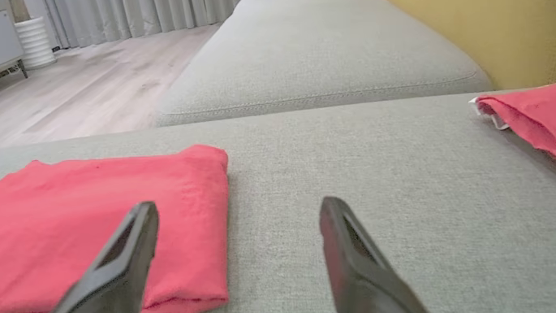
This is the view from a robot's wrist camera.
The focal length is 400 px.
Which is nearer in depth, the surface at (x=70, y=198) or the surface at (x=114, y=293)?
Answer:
the surface at (x=114, y=293)
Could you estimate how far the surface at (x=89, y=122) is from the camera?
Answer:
171.7 cm
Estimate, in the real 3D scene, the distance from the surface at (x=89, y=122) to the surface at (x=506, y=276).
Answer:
179.5 cm
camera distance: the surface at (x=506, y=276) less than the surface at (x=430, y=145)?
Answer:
yep
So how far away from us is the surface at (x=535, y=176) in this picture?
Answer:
28.2 cm
